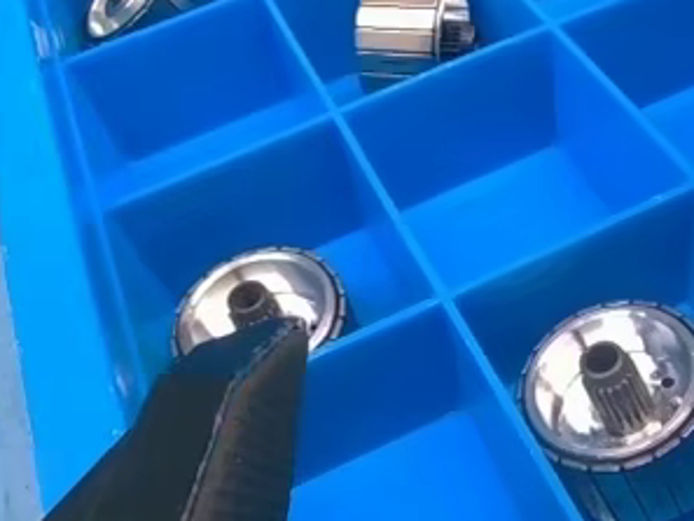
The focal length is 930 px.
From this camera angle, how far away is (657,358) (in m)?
0.15

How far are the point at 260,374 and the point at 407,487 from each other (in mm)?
92

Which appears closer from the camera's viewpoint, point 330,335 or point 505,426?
point 505,426

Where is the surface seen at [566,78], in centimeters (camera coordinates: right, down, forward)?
(4.9, -4.1, 20.2)

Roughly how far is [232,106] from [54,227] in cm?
9.5

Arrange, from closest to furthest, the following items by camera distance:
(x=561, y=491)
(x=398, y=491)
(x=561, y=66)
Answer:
1. (x=561, y=491)
2. (x=398, y=491)
3. (x=561, y=66)

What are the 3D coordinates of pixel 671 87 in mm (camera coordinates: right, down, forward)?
(81, -43, 222)

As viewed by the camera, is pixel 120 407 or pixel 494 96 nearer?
pixel 120 407

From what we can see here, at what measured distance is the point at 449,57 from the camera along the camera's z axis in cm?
22.9

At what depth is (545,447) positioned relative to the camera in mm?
150

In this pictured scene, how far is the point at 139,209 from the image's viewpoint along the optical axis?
0.636 feet

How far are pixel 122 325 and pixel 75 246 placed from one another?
1.5 centimetres

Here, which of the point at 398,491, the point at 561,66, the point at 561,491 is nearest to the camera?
the point at 561,491

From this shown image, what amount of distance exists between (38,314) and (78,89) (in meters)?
0.09

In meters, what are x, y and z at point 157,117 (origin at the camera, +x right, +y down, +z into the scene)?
(-0.049, -0.037, 0.246)

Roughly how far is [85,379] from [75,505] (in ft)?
0.23

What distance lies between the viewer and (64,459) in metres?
0.13

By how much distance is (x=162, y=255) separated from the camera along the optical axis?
20.1cm

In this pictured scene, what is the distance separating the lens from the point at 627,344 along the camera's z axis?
0.15 m

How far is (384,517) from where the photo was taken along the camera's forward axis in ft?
0.56

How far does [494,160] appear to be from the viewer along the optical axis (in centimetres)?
21.7

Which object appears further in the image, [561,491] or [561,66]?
[561,66]

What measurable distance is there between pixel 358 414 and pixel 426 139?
0.07 metres
